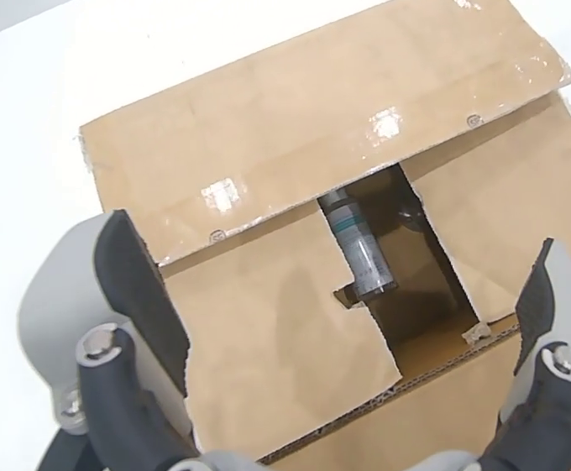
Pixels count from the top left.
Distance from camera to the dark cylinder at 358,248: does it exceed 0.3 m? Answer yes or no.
No.
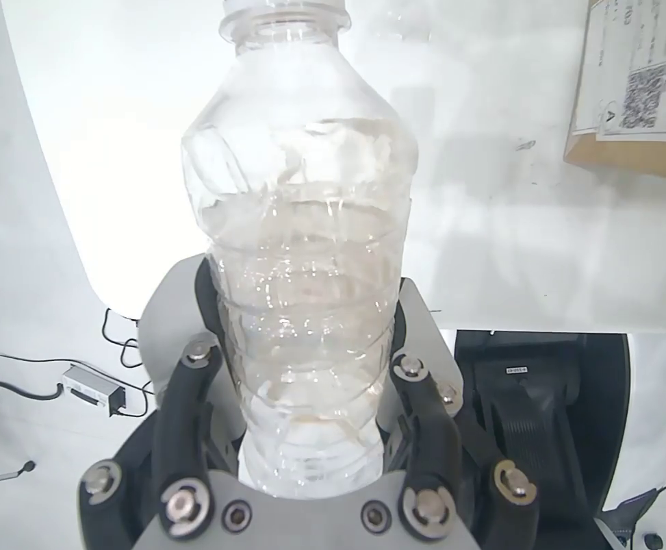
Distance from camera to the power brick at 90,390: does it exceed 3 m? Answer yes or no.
No.
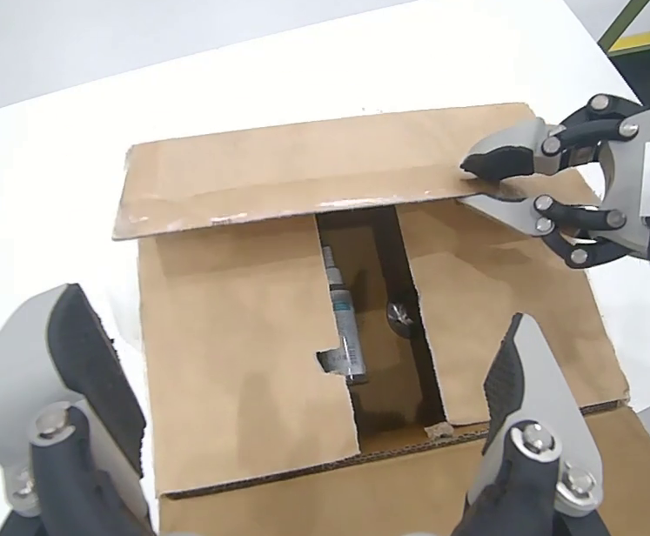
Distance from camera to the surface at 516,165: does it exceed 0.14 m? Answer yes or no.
Yes.
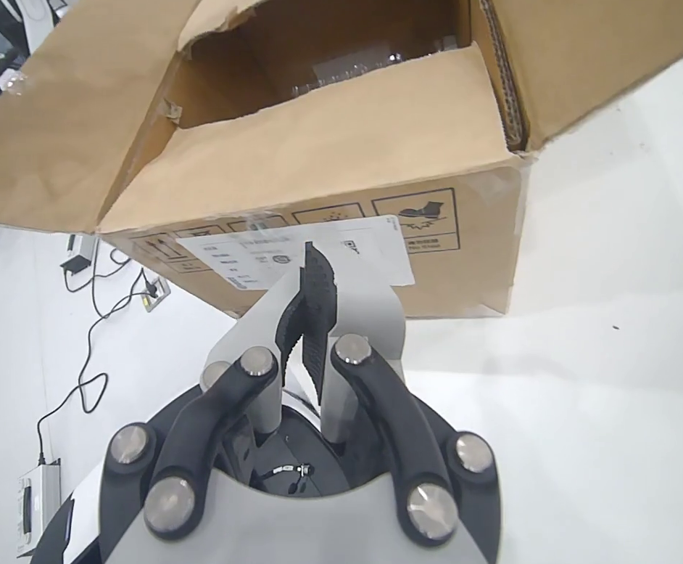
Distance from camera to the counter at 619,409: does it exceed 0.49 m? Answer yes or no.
No.
